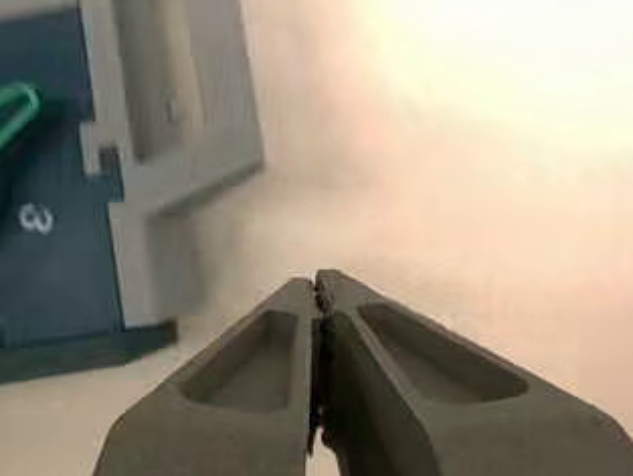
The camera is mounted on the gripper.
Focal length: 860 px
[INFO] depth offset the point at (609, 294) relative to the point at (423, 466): 25 cm
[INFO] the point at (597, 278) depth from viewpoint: 33 cm
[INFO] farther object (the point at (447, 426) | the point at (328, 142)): The point at (328, 142)
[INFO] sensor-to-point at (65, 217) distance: 25 cm
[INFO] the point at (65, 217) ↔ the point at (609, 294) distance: 20 cm
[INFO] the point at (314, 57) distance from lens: 34 cm
